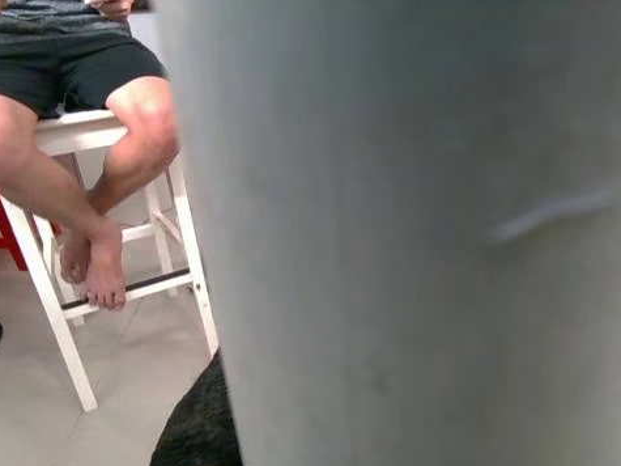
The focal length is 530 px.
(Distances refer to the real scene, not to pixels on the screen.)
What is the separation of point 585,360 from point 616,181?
0.057 ft

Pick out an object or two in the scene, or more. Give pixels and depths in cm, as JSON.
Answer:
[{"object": "person", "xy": [50, 54], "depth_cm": 105.4}]

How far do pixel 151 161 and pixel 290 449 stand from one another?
102.5 cm

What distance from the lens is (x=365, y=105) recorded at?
0.045 m

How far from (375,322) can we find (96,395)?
1312 mm

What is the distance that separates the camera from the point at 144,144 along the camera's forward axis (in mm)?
1006

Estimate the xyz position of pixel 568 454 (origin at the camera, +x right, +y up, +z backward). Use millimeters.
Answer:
(27, -23, -52)

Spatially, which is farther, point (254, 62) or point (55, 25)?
point (55, 25)

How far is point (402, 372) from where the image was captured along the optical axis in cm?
5.1

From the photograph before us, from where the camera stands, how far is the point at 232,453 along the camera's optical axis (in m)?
0.067

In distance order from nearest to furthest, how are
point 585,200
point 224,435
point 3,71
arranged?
1. point 585,200
2. point 224,435
3. point 3,71

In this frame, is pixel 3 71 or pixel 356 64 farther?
pixel 3 71

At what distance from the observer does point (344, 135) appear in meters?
0.046

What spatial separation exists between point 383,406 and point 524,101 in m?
0.032

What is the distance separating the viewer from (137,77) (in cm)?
103.5

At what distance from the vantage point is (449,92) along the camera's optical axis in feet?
0.139

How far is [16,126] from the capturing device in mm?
912

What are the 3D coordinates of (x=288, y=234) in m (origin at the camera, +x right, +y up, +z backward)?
(-0.002, 0.000, -0.051)
